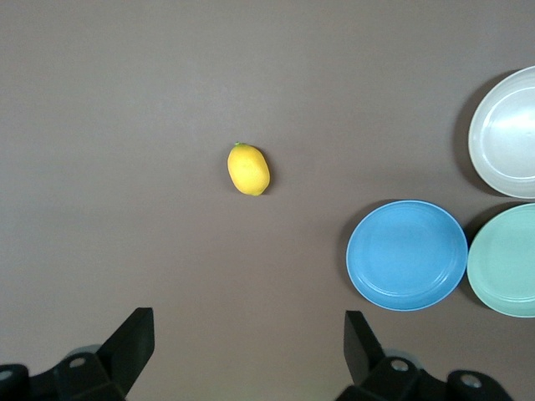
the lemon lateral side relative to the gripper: Left.
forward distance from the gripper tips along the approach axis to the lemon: 0.361m.
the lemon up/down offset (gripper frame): Up: 0.096m.
